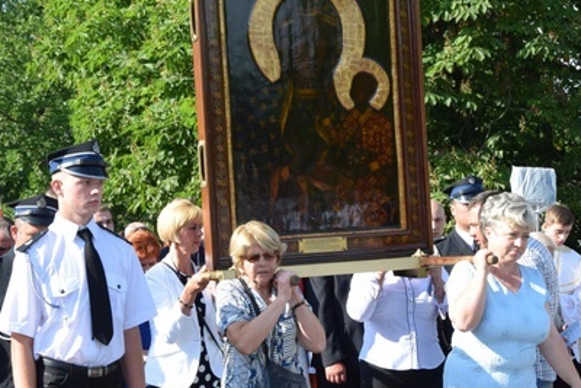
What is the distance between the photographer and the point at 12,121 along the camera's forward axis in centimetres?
3451

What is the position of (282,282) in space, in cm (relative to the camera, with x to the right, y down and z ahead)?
(-4, 41, 615)

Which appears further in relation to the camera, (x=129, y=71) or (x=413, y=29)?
(x=129, y=71)

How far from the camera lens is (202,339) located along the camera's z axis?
7514 mm

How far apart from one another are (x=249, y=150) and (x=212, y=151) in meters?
0.20

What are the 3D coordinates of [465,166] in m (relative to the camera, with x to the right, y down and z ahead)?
(2.36, -0.37, 18.11)

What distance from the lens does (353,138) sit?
6979 mm

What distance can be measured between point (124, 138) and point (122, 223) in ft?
15.8

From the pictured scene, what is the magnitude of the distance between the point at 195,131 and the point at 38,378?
14315mm

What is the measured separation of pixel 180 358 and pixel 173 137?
13.3m

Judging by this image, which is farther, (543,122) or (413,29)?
(543,122)

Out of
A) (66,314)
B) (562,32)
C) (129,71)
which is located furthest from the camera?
(129,71)

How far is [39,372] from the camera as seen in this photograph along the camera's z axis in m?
5.87

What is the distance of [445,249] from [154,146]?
12.5 metres

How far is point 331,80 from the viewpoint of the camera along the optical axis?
6944mm

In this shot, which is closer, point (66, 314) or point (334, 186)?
point (66, 314)

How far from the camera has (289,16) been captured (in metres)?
6.84

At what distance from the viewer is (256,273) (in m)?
6.20

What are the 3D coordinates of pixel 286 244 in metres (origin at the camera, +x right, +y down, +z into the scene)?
(-0.02, 0.26, 6.78)

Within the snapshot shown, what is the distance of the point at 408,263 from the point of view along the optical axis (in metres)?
6.95

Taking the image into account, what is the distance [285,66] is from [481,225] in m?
1.30

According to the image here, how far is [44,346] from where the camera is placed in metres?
5.85

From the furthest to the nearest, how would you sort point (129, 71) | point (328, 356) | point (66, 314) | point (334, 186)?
1. point (129, 71)
2. point (328, 356)
3. point (334, 186)
4. point (66, 314)
